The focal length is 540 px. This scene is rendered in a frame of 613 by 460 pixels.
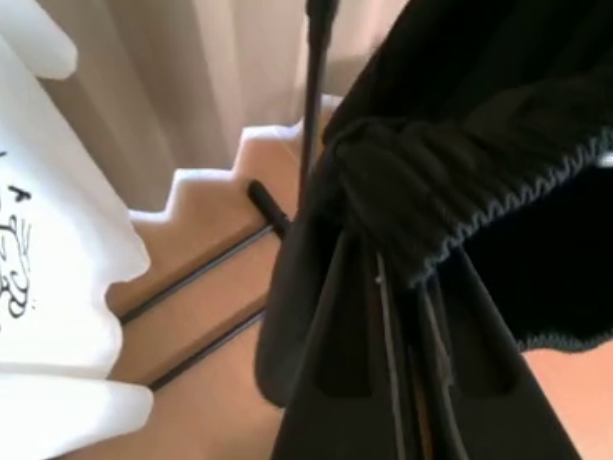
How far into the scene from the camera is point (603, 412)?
1168mm

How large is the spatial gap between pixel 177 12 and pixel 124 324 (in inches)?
26.00

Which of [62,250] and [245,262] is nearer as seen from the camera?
[62,250]

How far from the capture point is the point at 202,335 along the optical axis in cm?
120.8

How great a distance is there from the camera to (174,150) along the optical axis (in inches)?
48.60

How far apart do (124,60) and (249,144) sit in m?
0.51

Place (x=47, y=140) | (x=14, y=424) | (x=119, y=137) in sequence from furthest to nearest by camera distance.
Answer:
(x=119, y=137), (x=47, y=140), (x=14, y=424)

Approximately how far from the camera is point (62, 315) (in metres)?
0.70

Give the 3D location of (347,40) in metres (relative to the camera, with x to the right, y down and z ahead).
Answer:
(0.101, -0.429, 1.248)

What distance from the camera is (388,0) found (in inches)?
46.74

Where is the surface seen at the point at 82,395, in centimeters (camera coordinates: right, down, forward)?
(-26.1, 19.6, 66.0)

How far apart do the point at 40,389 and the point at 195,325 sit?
0.65 metres

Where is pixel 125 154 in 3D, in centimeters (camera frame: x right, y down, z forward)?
(-31.3, -13.4, 100.5)

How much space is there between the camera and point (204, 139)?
122.4cm

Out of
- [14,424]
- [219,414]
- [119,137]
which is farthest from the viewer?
[219,414]

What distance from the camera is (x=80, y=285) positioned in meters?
0.77

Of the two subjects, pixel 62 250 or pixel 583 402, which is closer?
pixel 62 250

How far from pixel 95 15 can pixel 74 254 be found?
0.34 meters

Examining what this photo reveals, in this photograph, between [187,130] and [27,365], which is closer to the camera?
[27,365]

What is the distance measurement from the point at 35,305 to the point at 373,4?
2.984 ft

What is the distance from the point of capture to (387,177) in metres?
0.12

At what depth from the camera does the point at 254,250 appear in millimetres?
1288

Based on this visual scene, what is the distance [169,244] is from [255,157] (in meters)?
0.30
